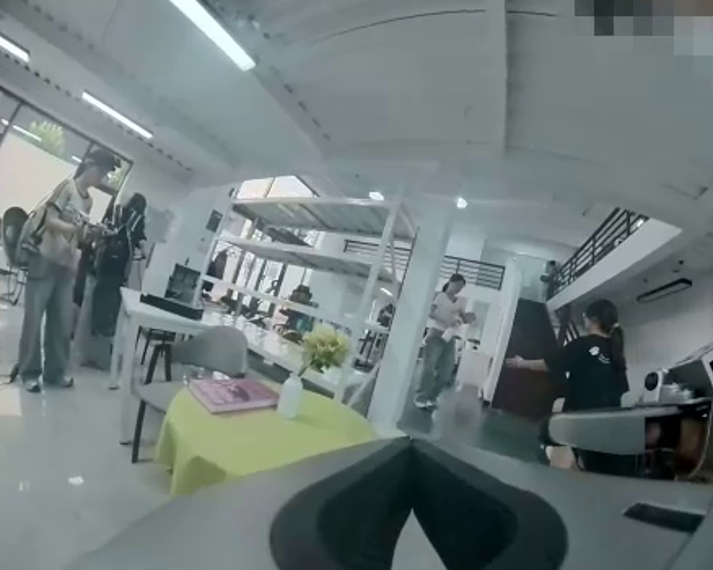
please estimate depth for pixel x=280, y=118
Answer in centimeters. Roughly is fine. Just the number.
266
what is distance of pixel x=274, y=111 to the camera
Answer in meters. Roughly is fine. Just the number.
2.58
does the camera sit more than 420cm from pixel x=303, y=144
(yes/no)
no
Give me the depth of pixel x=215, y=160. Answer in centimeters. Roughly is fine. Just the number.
359
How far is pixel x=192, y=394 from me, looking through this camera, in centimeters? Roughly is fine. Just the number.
63
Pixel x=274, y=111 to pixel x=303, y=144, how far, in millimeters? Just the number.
572
